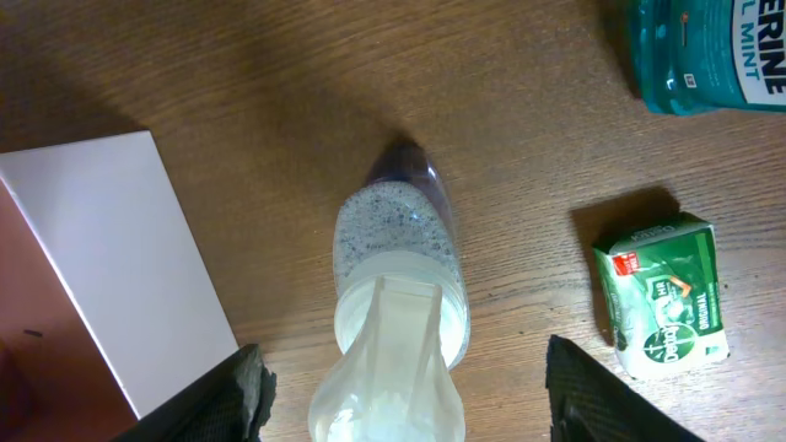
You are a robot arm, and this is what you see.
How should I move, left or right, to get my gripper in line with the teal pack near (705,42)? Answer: right
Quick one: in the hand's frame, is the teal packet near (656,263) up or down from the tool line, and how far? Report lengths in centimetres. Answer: down by 3.5 cm
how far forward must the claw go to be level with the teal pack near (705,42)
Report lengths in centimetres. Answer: approx. 9.1 cm
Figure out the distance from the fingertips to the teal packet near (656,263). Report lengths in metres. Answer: approx. 0.179 m
